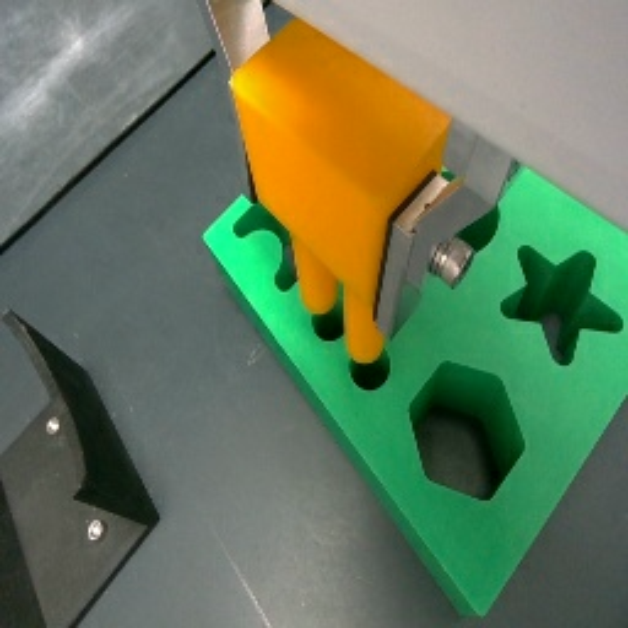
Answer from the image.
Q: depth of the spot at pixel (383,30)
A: 7 cm
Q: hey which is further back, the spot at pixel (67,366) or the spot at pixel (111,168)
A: the spot at pixel (111,168)
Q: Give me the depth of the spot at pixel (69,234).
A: 37 cm
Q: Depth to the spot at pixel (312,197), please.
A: 13 cm
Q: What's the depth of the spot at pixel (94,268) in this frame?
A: 35 cm
